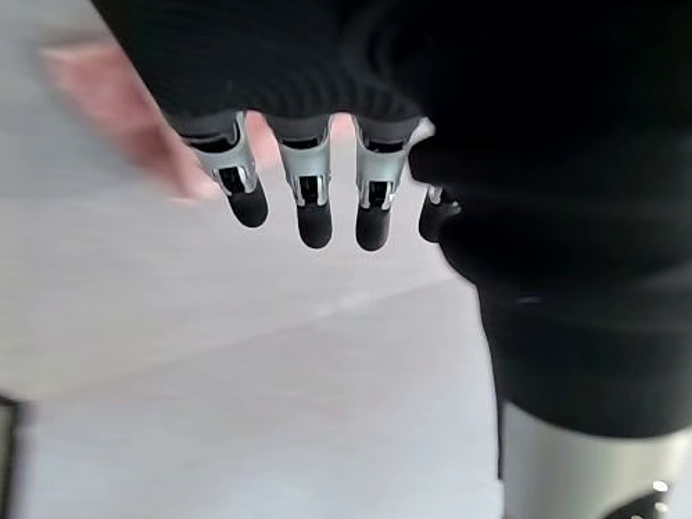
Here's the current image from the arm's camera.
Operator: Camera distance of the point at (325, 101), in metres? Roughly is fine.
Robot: 0.07 m.
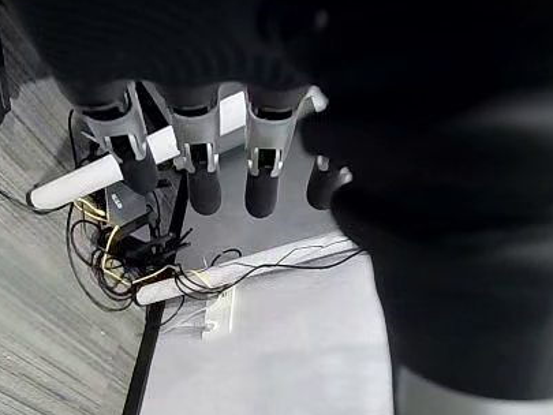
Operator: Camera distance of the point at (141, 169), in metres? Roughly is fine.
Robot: 0.15 m.
